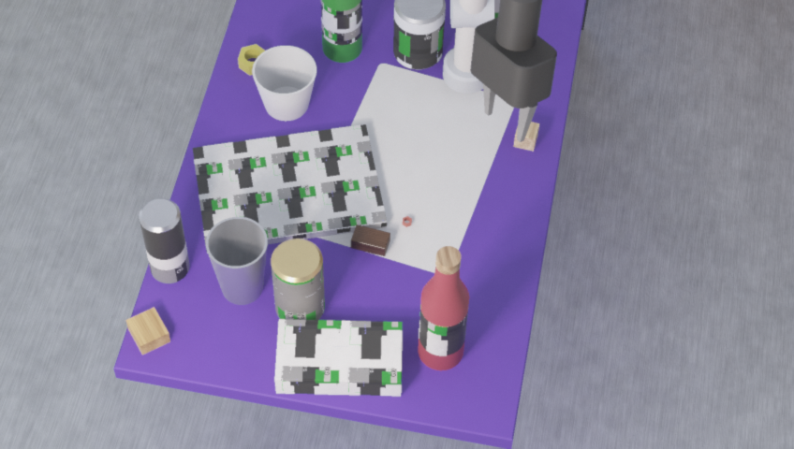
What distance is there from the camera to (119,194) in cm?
326.8

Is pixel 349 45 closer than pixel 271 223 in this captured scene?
No

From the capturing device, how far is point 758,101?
3.433 meters

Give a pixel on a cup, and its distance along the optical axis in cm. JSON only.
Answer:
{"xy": [236, 251], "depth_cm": 206.8}

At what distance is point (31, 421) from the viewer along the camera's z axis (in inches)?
117.01

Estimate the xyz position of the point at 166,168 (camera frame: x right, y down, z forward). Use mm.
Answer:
(-491, -119, 3306)

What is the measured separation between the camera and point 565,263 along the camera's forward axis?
319.0cm

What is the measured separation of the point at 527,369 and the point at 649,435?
268 millimetres

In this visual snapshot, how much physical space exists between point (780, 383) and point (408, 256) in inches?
47.65

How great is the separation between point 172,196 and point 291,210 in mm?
172

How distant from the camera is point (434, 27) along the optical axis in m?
2.231

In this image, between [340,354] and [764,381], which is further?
[764,381]

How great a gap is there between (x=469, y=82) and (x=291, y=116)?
263mm

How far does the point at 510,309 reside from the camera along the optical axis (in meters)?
2.079

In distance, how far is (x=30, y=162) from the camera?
330.9 cm

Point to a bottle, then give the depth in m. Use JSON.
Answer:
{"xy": [444, 313], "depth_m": 1.907}

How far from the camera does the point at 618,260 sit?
3.196 meters

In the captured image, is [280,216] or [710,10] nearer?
[280,216]

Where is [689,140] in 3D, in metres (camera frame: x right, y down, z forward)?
(0.635, -0.182, 3.370)
